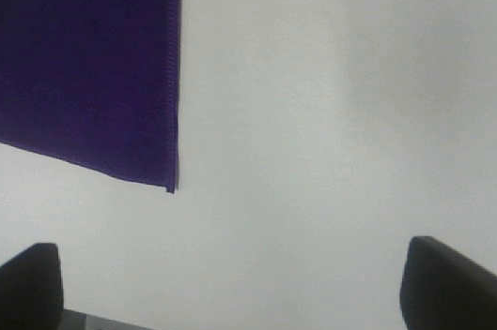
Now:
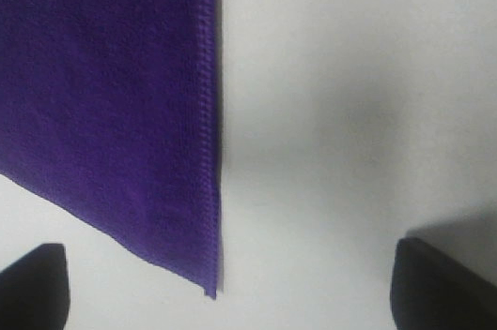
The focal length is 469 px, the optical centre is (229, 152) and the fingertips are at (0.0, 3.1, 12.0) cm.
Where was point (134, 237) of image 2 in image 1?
[117, 166]
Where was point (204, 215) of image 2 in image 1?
[167, 135]
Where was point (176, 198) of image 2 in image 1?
[149, 125]
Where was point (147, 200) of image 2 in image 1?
[131, 132]
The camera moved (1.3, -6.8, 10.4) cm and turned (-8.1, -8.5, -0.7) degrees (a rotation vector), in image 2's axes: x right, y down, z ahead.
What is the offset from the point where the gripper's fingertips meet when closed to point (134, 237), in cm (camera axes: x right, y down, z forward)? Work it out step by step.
Match in image 1: (117, 166)
Lens distortion: small
Without the rotation = (117, 166) rotated by (8.1, 8.5, 0.7) degrees = (188, 99)
Parallax in y = 99 - 237 = -138 px
Pixels from centre = 99 - 152 = -53 px
Depth = (focal length * move down - pixels from centre * move ahead) / parallax = (469 * (-6.8) - (-53) * 10.4) / (-138) = (-3189.2 - (-551.2)) / (-138) = -2638 / (-138) = 19.1 cm
Right of the camera = (x - centre x) * depth / focal length = (134 - 229) * 19.1 / 469 = -3.9 cm
Down from the camera = (y - centre y) * depth / focal length = (237 - 152) * 19.1 / 469 = 3.5 cm
From the fingertips = (right, down, depth) - fingertips = (-3.9, 3.5, 19.1) - (0.0, 3.1, 12.0) = (-3.9, 0.4, 7.1) cm
Is that point where the fingertips would close? no
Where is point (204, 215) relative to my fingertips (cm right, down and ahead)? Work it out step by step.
Match in image 1: (167, 135)
Lens distortion: small
Without the rotation = (167, 135) rotated by (8.1, 8.5, 0.7) degrees = (237, 68)
Parallax in y = 68 - 215 = -147 px
Pixels from centre = 68 - 152 = -84 px
Depth = (focal length * move down - pixels from centre * move ahead) / parallax = (469 * (-6.8) - (-84) * 10.4) / (-147) = (-3189.2 - (-873.6)) / (-147) = -2315.6 / (-147) = 15.8 cm
Right of the camera = (x - centre x) * depth / focal length = (204 - 229) * 15.8 / 469 = -0.8 cm
Down from the camera = (y - centre y) * depth / focal length = (215 - 152) * 15.8 / 469 = 2.1 cm
From the fingertips = (right, down, depth) - fingertips = (-0.8, 2.1, 15.8) - (0.0, 3.1, 12.0) = (-0.8, -1.0, 3.8) cm
Is that point where the fingertips would close? no
